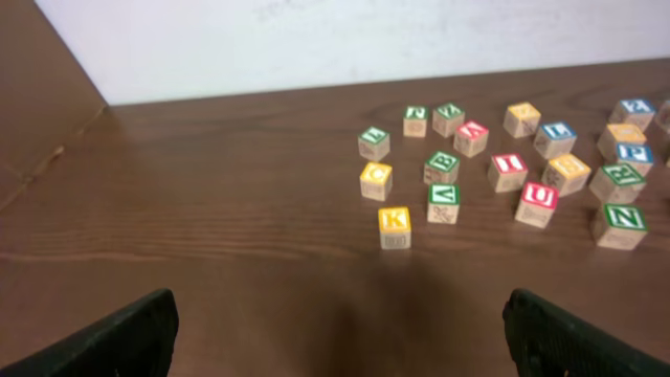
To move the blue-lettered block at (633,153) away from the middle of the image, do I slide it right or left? right
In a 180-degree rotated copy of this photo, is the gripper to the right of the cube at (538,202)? yes
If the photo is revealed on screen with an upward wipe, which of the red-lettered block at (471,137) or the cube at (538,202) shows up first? the cube
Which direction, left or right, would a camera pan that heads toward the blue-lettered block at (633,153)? right
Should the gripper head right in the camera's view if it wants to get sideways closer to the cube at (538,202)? yes
